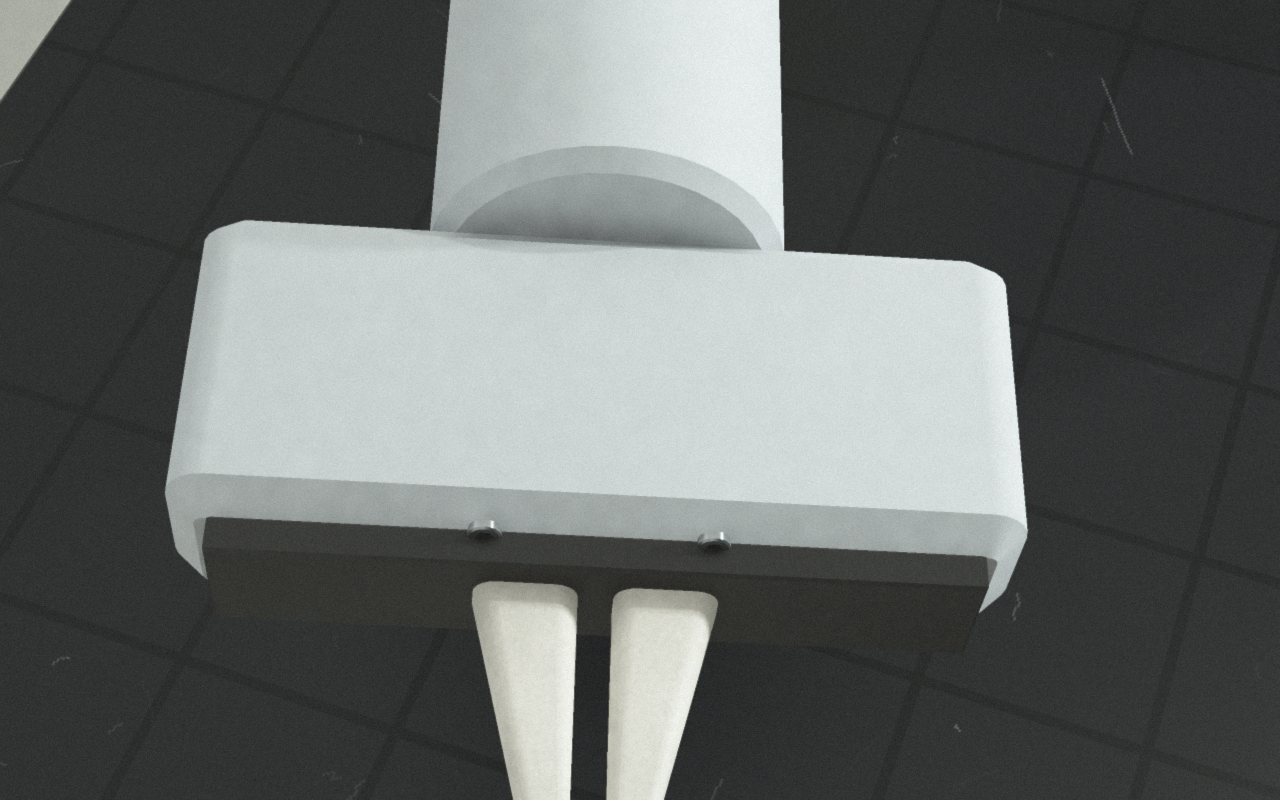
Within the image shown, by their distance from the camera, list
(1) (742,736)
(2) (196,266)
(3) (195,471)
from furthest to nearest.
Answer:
(2) (196,266) > (1) (742,736) > (3) (195,471)

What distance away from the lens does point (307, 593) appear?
34.2 centimetres

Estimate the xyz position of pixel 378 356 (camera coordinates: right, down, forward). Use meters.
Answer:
(-0.040, -0.007, 0.348)

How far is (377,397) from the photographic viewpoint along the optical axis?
0.344 metres

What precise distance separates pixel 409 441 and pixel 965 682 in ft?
0.829

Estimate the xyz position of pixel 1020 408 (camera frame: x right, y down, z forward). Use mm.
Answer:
(101, 2, 603)

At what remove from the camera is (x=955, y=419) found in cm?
34.9

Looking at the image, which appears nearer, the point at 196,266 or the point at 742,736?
the point at 742,736

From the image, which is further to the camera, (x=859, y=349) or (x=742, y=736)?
(x=742, y=736)

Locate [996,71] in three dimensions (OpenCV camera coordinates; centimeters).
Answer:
(10.5, -9.7, 67.1)

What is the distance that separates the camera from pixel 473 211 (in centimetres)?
36.4

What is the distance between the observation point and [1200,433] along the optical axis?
0.598 meters

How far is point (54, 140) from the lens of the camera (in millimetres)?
655

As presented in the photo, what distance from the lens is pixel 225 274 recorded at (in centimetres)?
35.5

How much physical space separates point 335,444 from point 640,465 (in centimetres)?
4.5

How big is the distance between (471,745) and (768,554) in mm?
226

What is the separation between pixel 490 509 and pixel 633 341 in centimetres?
3.7

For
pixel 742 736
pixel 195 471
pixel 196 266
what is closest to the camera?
pixel 195 471

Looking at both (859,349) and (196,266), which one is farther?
(196,266)

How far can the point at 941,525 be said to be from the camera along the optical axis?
34.0 cm

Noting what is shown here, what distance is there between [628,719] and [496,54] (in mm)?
115

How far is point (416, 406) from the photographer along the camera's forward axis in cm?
34.4

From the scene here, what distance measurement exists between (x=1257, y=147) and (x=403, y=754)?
0.302 m
